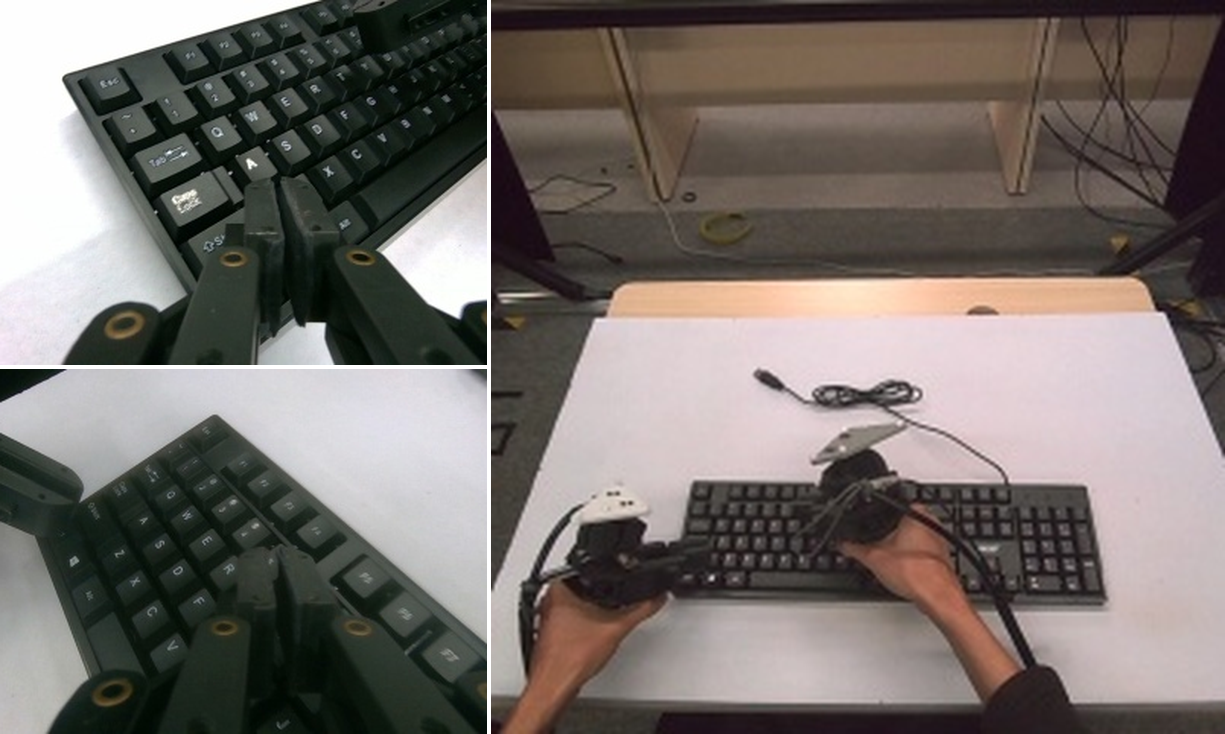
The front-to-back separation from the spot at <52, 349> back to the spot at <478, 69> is 3.8 inches.
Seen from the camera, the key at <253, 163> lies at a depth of 5.2 inches.
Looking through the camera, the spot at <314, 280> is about 2.9 inches away.
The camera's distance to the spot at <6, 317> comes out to 4.2 inches.
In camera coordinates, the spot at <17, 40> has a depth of 6.2 inches.
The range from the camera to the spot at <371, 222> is 5.4 inches.
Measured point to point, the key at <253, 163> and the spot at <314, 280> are 2.6 inches apart.
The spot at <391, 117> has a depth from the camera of 6.6 inches.
